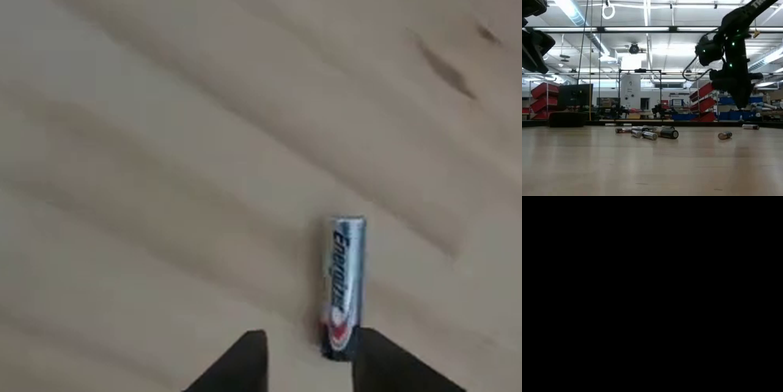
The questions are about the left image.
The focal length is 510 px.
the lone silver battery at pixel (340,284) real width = 1.3 centimetres
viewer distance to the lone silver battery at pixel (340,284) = 18.0 centimetres
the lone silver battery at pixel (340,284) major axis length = 5.2 centimetres
